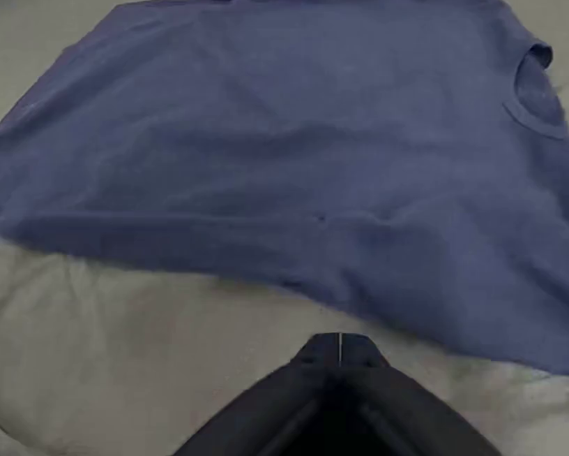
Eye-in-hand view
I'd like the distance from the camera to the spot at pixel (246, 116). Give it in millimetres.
About 335 mm.

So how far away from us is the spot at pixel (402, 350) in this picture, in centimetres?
About 20.9 cm.

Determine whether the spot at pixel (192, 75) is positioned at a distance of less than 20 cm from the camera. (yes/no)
No.

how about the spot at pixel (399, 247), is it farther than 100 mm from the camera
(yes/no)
Yes.

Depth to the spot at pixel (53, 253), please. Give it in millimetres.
About 275 mm.

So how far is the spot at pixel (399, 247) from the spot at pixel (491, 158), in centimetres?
About 12.1 cm.

